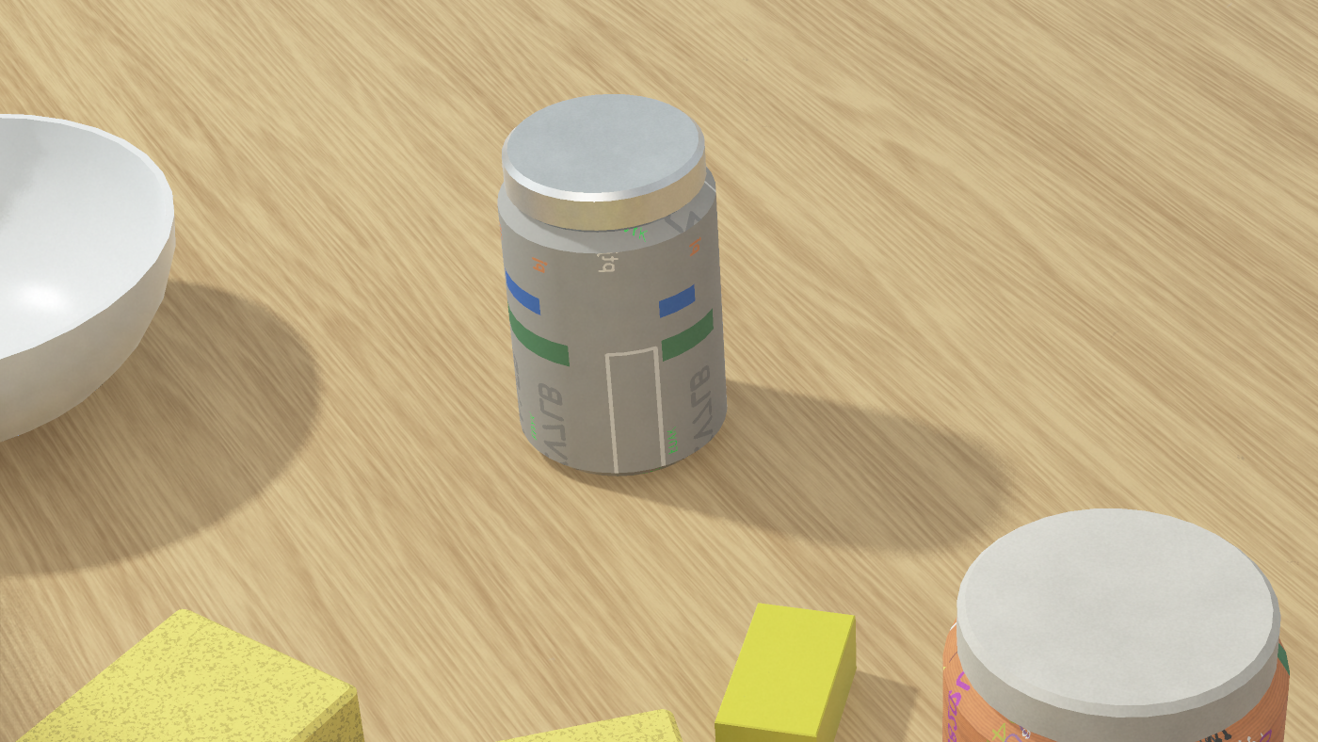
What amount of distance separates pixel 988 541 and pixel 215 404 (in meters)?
0.288

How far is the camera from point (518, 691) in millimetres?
897

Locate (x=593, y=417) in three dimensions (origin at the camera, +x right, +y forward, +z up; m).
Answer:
(-0.022, 0.964, -0.016)

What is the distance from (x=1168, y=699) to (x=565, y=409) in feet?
1.103

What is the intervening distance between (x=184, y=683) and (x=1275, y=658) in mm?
333

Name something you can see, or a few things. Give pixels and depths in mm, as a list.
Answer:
- block (790, 677): 861 mm

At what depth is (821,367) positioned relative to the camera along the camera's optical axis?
1.031 meters

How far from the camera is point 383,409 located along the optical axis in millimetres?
1025

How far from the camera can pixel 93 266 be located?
3.537ft

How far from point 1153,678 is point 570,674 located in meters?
0.266

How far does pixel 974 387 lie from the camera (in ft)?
3.334

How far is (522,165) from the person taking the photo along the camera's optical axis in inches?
36.77

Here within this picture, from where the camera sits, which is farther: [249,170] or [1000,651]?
[249,170]

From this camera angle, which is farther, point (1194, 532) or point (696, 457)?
point (696, 457)

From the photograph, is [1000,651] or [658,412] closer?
[1000,651]

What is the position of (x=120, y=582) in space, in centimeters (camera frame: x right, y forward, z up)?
(-18.0, 95.3, -7.1)

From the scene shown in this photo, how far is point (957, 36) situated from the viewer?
1.226 m

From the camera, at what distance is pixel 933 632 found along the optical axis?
35.80 inches
